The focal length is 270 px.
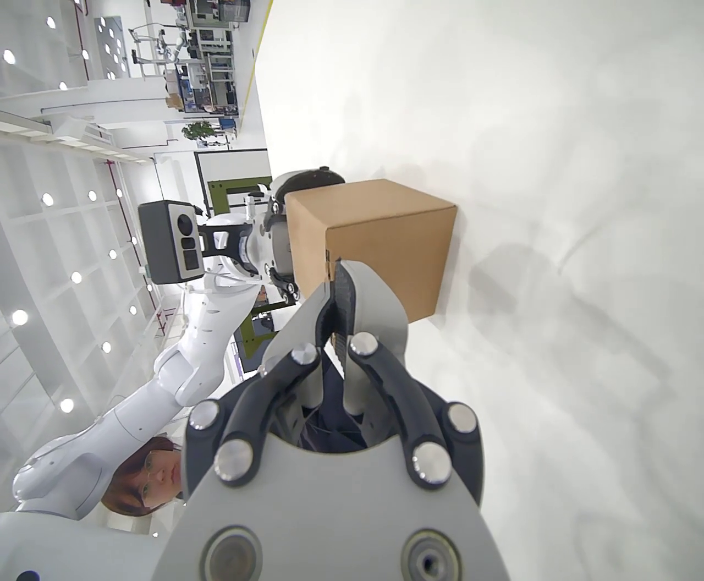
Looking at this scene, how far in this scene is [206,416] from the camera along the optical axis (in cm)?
6.8

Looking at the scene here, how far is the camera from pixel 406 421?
0.210ft

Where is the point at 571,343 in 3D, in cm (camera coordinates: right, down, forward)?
(9.0, 2.8, 10.0)

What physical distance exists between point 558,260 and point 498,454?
128mm

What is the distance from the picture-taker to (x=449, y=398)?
188 mm

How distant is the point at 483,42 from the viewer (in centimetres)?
10.6

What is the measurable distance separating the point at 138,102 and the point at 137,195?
2095 millimetres

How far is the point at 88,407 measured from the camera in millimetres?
3543

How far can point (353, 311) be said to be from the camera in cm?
9.8

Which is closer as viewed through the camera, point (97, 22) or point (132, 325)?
point (97, 22)

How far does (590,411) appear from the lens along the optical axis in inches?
3.81

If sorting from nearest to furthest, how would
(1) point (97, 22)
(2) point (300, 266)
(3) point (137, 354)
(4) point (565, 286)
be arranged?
(4) point (565, 286) → (2) point (300, 266) → (1) point (97, 22) → (3) point (137, 354)

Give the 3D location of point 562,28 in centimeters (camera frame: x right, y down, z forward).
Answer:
(7.3, -8.3, 7.8)

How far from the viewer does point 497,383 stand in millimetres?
141

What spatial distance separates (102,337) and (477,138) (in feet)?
19.415

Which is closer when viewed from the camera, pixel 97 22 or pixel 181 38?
pixel 181 38

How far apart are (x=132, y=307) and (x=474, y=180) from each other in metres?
6.639
